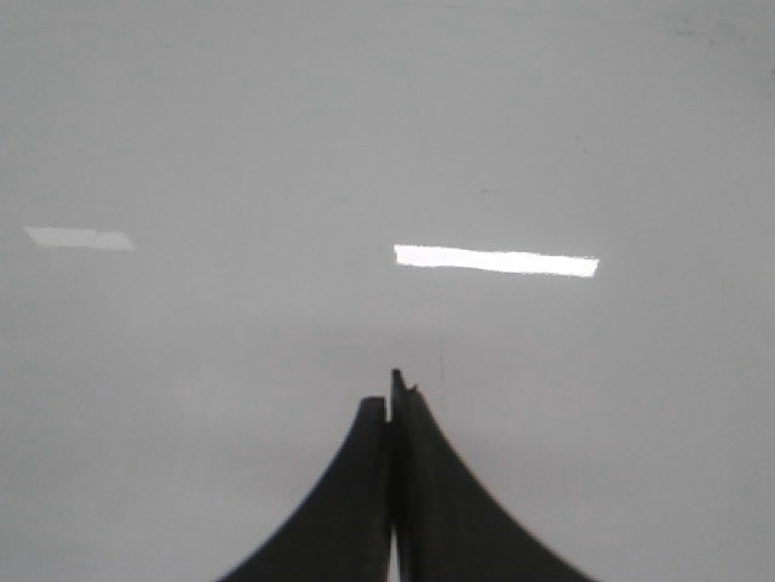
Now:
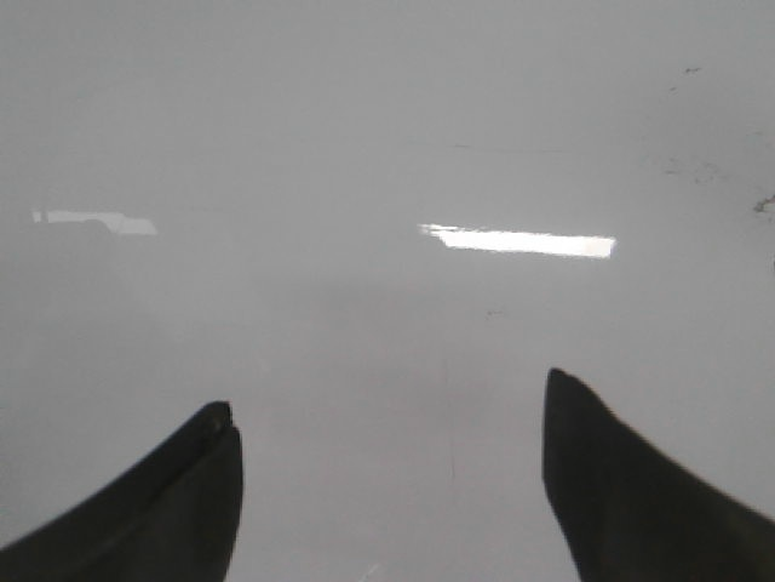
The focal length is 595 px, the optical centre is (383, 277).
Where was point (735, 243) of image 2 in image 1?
[756, 108]
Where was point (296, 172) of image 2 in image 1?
[266, 37]
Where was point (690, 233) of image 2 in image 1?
[706, 98]
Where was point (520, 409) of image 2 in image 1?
[517, 299]
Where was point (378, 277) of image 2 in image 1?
[358, 152]
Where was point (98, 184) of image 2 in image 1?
[44, 54]
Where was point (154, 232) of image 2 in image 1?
[105, 106]
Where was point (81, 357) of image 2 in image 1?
[17, 248]
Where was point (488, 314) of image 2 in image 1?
[482, 193]
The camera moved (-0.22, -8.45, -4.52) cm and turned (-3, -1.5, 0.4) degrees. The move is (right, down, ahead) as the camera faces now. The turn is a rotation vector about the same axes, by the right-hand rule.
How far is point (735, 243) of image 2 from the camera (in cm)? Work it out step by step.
Same point in image 1: (756, 108)
Lens distortion: small
Corrected for the turn = (756, 108) rotated by (3, 1.5, -0.4) degrees = (783, 68)
Shift in y = 68 - 243 = -175 px
Pixels from centre = 68 - 277 = -209 px
Depth = (focal length * move down - pixels from centre * move ahead) / shift = (595 * (-8.45) - (-209) * (-4.52)) / (-175) = (-5027.75 - 944.68) / (-175) = -5972.43 / (-175) = 34.1 cm
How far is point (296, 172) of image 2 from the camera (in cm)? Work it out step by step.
Same point in image 1: (266, 37)
Lens distortion: small
Corrected for the turn = (266, 37) rotated by (3, 1.5, -0.4) degrees = (278, 2)
Shift in y = 2 - 172 = -170 px
Pixels from centre = 2 - 277 = -275 px
Depth = (focal length * move down - pixels from centre * move ahead) / shift = (595 * (-8.45) - (-275) * (-4.52)) / (-170) = (-5027.75 - 1243) / (-170) = -6270.75 / (-170) = 36.9 cm
